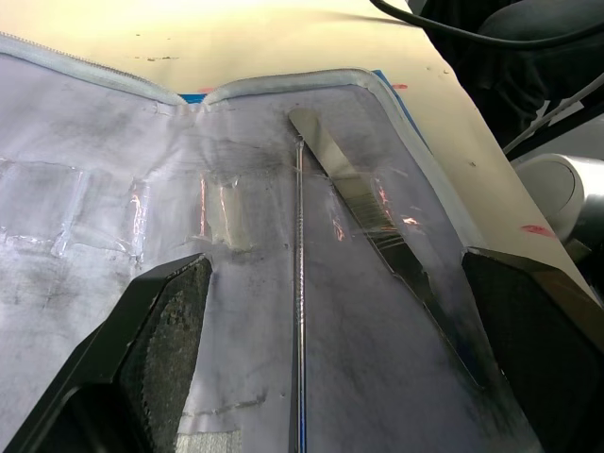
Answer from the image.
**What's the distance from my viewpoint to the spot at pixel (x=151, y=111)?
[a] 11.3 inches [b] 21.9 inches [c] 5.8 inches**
c

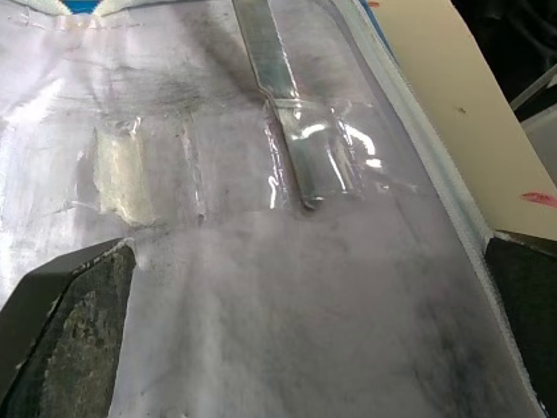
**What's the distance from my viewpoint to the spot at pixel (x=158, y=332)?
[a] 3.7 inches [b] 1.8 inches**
a

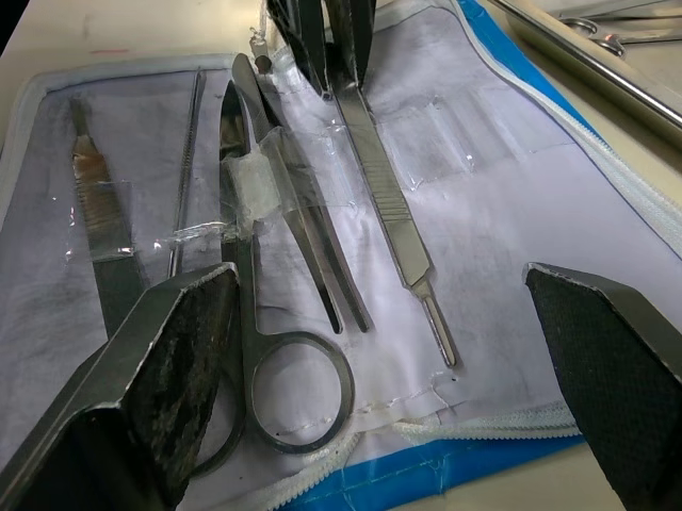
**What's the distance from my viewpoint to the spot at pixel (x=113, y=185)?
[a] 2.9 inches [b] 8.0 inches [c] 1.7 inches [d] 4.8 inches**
d

